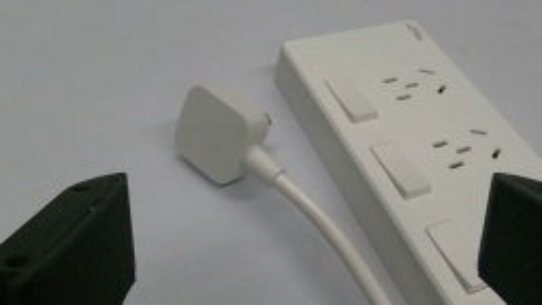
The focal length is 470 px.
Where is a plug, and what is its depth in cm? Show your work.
Pixel: (218, 133)
Edges: (184, 105), (277, 177)
Apparent size = √((277 - 184)² + (177 - 105)²) = 118 px
True size ≈ 5.2 cm
Distance = focal length × true size / apparent size = 470 × 5.2 / 118 = 20.7 cm
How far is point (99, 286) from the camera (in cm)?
8.5
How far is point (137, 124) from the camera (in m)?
0.227
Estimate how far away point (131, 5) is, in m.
0.278
